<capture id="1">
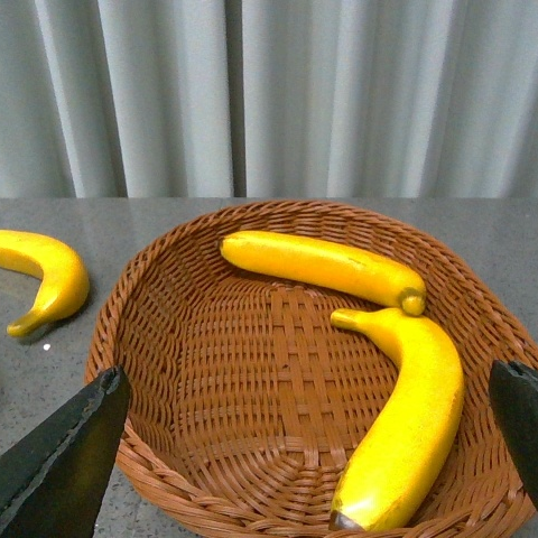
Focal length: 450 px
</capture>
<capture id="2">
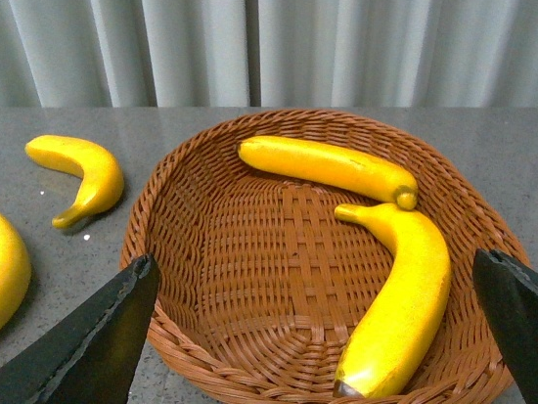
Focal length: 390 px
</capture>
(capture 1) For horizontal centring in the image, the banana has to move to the right.
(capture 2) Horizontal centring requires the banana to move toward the right.
